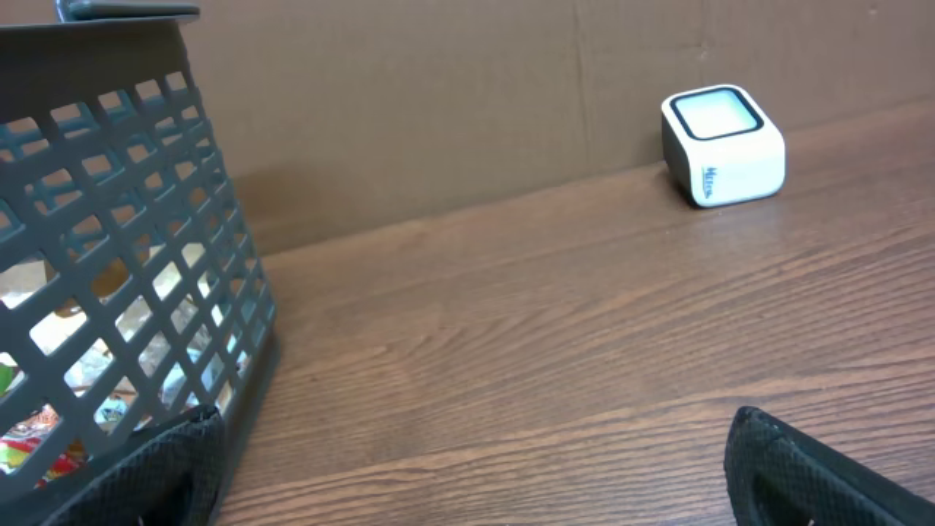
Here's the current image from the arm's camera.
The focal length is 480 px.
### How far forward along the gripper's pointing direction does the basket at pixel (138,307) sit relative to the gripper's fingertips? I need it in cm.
~14.7 cm

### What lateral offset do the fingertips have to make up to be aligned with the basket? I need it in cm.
left by 17.9 cm

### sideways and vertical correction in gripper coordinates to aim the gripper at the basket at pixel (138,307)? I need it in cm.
left by 17.9 cm, down by 6.1 cm

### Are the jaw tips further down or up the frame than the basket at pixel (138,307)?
down

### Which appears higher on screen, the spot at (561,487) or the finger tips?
the finger tips

